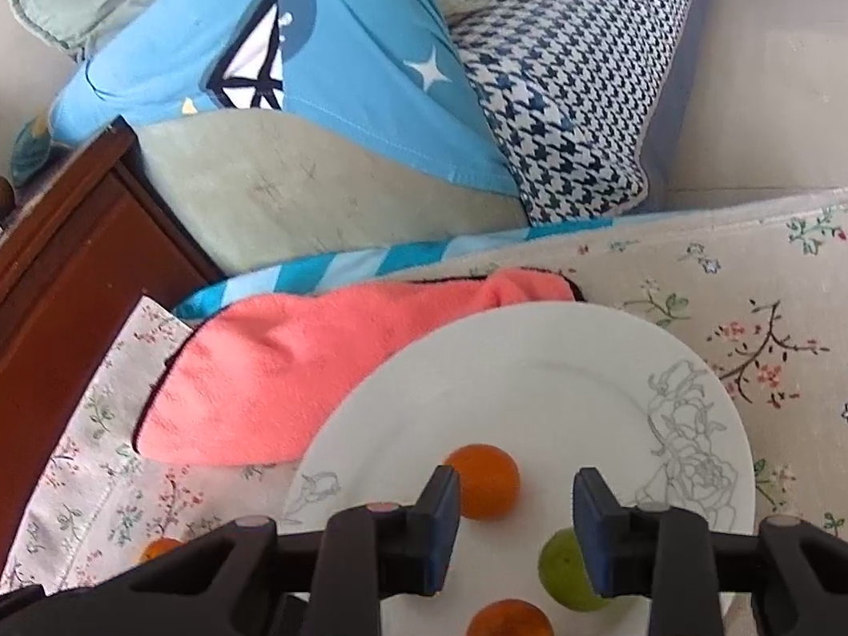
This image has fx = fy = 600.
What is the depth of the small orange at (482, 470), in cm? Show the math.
Actual span ≈ 3.1 cm
Edge pixels: (474, 444), (498, 517)
Apparent span = sqrt((498 - 474)^2 + (517 - 444)^2) = 77 px
Depth = focal length * actual span / apparent span = 600 * 3.1 / 77 = 24.2 cm
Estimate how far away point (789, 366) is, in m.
0.232
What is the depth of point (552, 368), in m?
0.269
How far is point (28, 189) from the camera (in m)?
0.454
